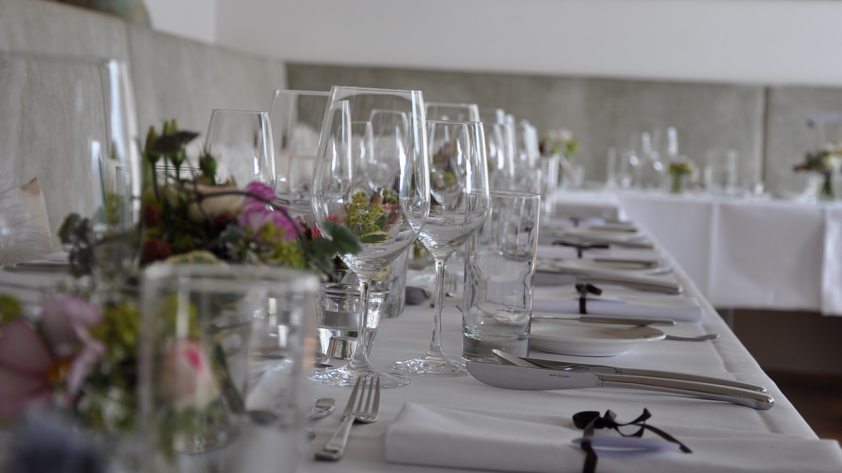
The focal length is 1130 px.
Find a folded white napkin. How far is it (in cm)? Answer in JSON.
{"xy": [618, 304], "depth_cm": 110.7}
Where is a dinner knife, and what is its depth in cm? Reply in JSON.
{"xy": [609, 380], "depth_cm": 84.4}
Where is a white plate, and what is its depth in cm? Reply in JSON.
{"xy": [588, 338], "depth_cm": 94.3}
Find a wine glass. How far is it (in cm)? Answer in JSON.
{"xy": [370, 194], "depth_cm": 85.2}
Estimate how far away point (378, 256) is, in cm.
84.7
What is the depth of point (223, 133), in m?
0.932
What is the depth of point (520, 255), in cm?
92.1
